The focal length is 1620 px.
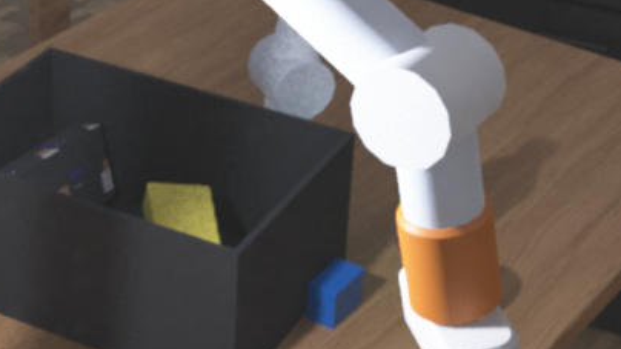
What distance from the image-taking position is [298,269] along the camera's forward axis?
5.391ft

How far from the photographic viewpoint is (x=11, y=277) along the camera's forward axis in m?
1.633

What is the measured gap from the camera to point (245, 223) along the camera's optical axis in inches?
70.84

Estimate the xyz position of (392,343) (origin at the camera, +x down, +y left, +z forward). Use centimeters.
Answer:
(17.2, -8.3, 166.5)

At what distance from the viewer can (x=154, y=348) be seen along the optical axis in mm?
1587

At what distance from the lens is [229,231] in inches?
71.44

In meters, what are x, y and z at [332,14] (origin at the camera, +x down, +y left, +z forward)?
(-0.084, -0.012, 0.854)

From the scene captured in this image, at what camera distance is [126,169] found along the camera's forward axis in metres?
1.841

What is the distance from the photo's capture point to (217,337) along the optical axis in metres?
1.542

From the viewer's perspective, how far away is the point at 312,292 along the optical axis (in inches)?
65.77

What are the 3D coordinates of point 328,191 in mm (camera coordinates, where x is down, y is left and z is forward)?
(17, -18, 1659)

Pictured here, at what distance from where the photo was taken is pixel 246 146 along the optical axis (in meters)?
1.749
